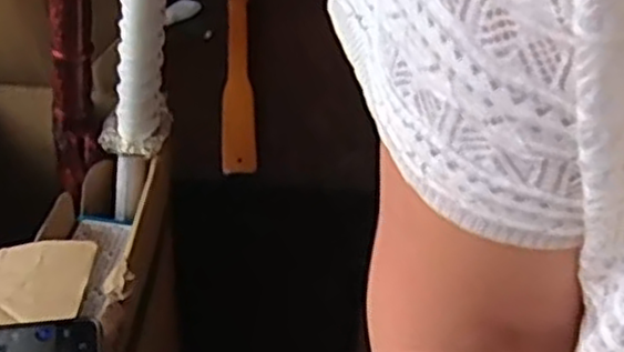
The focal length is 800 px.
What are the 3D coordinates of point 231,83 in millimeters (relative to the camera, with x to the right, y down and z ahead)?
(-84, -95, 821)

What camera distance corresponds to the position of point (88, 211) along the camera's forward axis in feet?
2.107

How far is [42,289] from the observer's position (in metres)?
0.483

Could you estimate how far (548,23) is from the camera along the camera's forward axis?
21.3 cm

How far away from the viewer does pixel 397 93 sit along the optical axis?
268 millimetres

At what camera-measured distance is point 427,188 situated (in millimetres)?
274

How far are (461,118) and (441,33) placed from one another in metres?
0.027

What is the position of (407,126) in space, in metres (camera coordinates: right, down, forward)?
(0.029, -0.016, 0.268)

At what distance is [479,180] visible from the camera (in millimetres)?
258

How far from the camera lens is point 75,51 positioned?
585 mm

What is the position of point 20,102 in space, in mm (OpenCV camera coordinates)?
(-264, -66, 691)

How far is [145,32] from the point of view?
535 millimetres

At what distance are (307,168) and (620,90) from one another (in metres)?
0.566

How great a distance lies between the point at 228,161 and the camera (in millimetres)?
739
